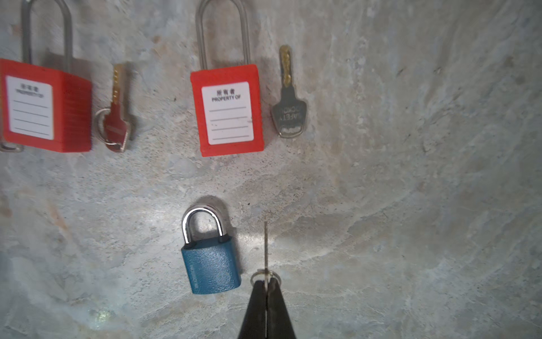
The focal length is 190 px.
[request] I need the actual distance from the blue padlock at pixel (209, 264) to the spot at pixel (382, 259), not the on-screen one. In cm, please.
[reply] around 13.0 centimeters
[request] What's the distance to the spot at pixel (189, 321) from the camera position, in cm?
[reply] around 16.3 centimeters
[request] Report the depth value at the blue padlock at pixel (209, 264). In cm, please.
[reply] around 13.6 centimeters
[request] Depth to the thin key at pixel (265, 249), please. In cm, please.
[reply] around 14.8 centimeters
[request] The spot at pixel (150, 125) — depth, in cm?
[reply] around 13.3 centimeters
[request] Tell me how far into the scene the spot at pixel (227, 212) sits, measured from the camera. In cm, please.
[reply] around 14.3 centimeters
[request] Could you check if the spot at pixel (463, 29) is closer to the camera than 20 centimeters? Answer yes or no.
[reply] yes
